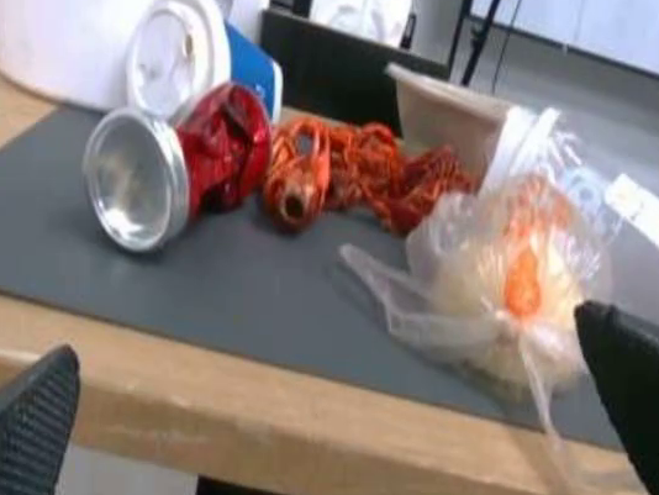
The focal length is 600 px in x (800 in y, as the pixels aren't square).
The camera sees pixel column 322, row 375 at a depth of 236 millimetres.
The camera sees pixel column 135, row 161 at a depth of 260 millimetres.
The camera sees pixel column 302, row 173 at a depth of 351 millimetres.
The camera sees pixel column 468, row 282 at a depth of 273 millimetres.
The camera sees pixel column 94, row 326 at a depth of 217 millimetres.
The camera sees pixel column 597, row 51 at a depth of 2604 millimetres.
